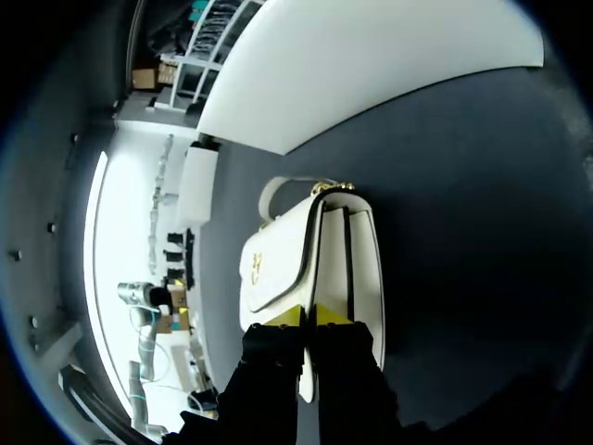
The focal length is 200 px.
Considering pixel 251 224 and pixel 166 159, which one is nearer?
pixel 251 224

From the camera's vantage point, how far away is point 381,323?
116mm

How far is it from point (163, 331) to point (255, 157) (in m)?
3.068

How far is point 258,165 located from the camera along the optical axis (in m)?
0.381

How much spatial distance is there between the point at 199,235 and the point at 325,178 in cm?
94.9

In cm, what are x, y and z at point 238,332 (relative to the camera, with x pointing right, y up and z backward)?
(-16.6, -24.9, -41.1)

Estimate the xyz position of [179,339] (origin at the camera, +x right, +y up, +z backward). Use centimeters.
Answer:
(-217.5, -187.2, -244.1)

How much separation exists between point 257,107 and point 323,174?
11.0 cm

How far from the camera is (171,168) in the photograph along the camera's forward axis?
2654 mm

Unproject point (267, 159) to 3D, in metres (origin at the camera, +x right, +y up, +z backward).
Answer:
(-0.075, 0.133, -0.351)

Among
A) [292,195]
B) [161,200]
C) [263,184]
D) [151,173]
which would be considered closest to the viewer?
[292,195]

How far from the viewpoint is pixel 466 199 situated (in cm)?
10.3

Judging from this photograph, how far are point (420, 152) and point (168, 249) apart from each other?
332.6 cm

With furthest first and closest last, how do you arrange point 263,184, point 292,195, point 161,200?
1. point 161,200
2. point 263,184
3. point 292,195

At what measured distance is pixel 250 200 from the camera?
1.283 feet

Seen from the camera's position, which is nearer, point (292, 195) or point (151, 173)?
point (292, 195)

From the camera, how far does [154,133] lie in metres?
2.387

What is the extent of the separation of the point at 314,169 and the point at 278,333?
0.661 feet

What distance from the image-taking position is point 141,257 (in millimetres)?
2226

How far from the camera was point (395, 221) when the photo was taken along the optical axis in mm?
150

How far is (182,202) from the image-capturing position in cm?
66.2

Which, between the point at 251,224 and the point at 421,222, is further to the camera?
the point at 251,224

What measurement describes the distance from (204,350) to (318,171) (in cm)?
125.6
